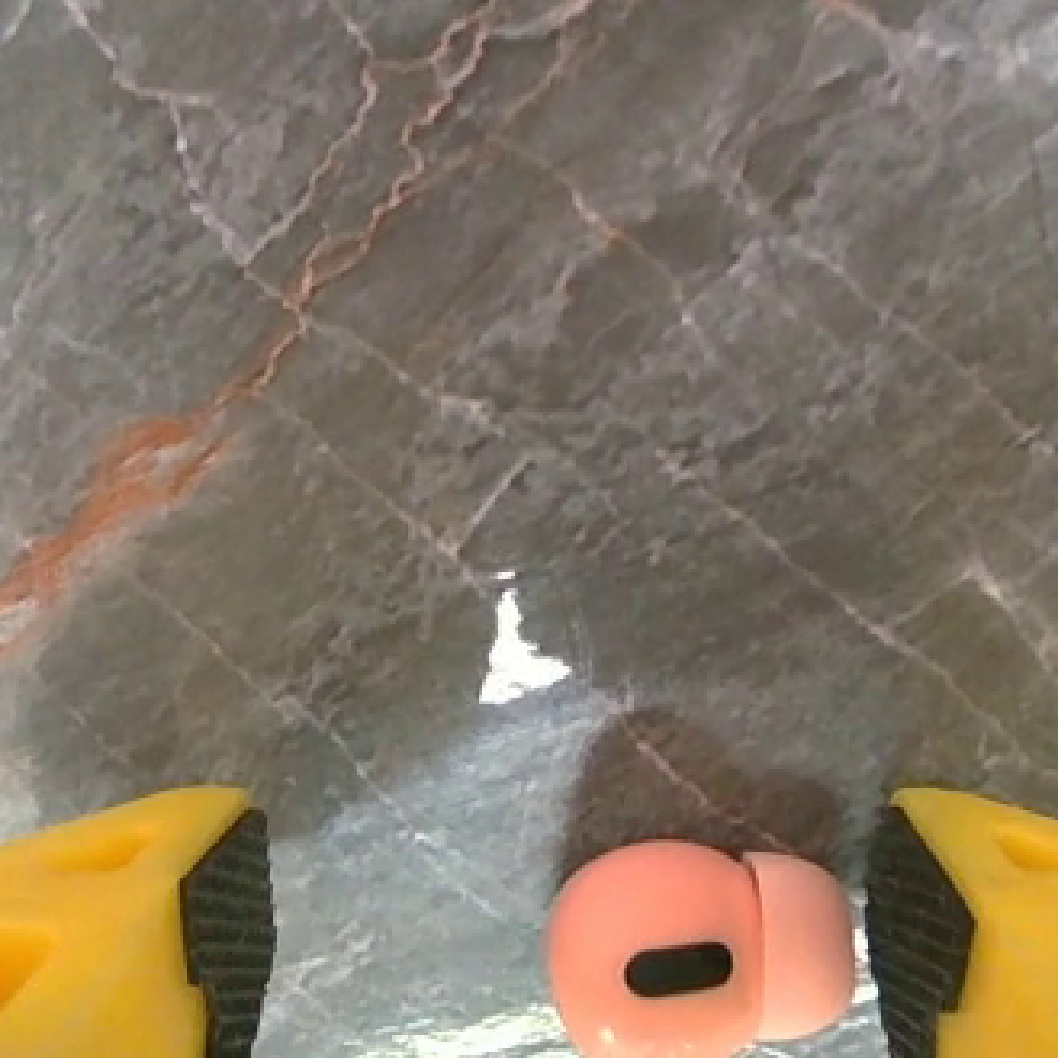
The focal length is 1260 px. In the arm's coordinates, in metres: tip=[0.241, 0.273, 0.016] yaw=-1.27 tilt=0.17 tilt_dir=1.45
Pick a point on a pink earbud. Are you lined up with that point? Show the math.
Pink earbud: at (689, 963)
Where the gripper would land: (571, 845)
Error right in the image: about 0.009 m
Error up in the image: about 0.000 m
Image right, in the arm's axes = (cos(yaw), sin(yaw)) = (cos(-1.27), sin(-1.27)) = (0.296, -0.955)
Image up, in the arm's axes = (-sin(yaw), cos(yaw)) = (0.955, 0.296)
Move = error right * image right + error up * image up = 0.009 * (0.296, -0.955) + 0.000 * (0.955, 0.296) = (0.003, -0.009) m
New position = tip + move = (0.241, 0.273) + (0.003, -0.009) = (0.244, 0.264) m
Distance to move = sqrt(0.003^2 + (-0.009)^2) = 0.009 m
Lined up (within 0.02 m)? 0.009 < 0.02, so yes
